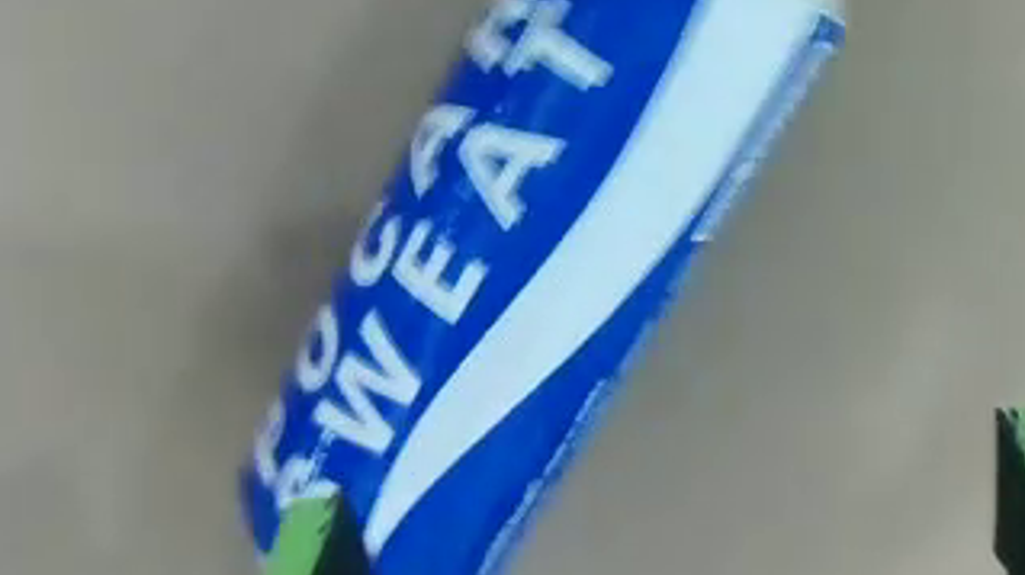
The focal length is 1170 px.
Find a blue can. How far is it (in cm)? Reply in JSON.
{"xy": [650, 46], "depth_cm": 17.3}
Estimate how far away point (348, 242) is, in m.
0.215
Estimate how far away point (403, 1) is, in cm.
20.8
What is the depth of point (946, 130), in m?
0.234
